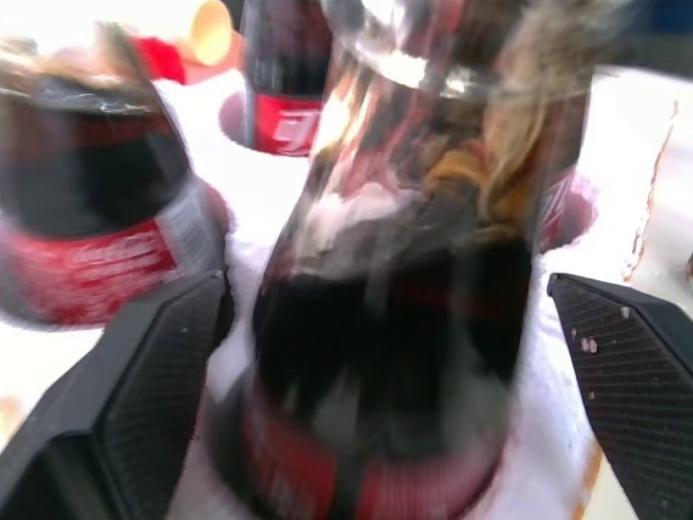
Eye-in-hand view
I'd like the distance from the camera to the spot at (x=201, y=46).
45.1 cm
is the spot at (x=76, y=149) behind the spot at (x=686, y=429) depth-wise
yes
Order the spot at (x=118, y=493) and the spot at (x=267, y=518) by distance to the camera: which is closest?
the spot at (x=118, y=493)
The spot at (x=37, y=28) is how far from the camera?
10.0 cm
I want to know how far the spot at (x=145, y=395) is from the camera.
6.7 cm
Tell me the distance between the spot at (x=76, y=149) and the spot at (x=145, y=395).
6.6 cm
